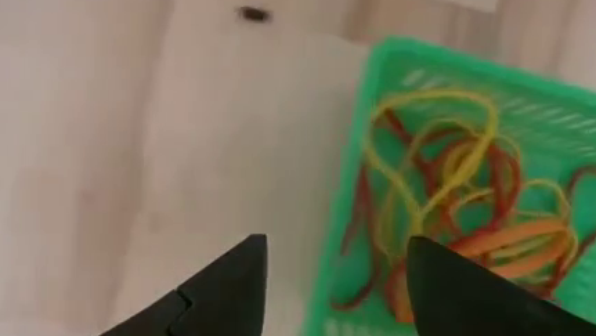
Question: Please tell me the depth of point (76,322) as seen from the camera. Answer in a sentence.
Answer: Relative to the camera, point (76,322) sits at a depth of 18.1 cm.

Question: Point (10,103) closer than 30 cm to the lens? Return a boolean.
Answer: true

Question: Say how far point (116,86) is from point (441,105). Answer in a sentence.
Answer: From point (116,86) to point (441,105) it is 12.7 cm.

